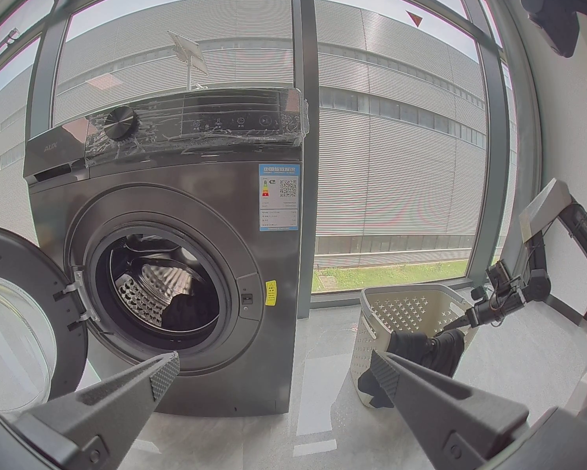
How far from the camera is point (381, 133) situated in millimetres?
981

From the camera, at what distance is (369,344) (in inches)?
21.55

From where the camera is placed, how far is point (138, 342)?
14.27 inches

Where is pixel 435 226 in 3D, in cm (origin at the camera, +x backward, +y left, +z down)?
(-121.6, -93.4, -6.9)

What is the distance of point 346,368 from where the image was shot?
0.719 meters

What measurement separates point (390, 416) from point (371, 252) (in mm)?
838

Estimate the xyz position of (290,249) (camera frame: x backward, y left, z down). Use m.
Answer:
(-0.363, 0.006, 0.025)

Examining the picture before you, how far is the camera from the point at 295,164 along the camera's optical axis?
327 mm

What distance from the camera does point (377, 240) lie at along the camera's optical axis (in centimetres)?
115.3

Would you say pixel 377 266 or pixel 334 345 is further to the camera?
pixel 377 266

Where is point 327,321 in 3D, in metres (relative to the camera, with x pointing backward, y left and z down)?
(-1.016, -0.185, 0.451)

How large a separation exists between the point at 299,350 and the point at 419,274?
1.014 m

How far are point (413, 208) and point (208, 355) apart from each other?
4.102ft

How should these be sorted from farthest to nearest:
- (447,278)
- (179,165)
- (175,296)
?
(447,278) > (175,296) > (179,165)

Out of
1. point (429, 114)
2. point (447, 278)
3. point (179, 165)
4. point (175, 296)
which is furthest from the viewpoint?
point (447, 278)

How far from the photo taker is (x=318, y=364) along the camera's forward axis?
2.406 ft

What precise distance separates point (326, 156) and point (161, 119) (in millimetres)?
807

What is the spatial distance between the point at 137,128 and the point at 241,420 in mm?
799

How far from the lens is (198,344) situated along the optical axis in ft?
1.287

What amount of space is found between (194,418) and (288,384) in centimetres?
35.1

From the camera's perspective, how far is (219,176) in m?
0.306

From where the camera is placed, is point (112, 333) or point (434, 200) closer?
point (112, 333)

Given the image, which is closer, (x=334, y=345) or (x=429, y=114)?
(x=334, y=345)
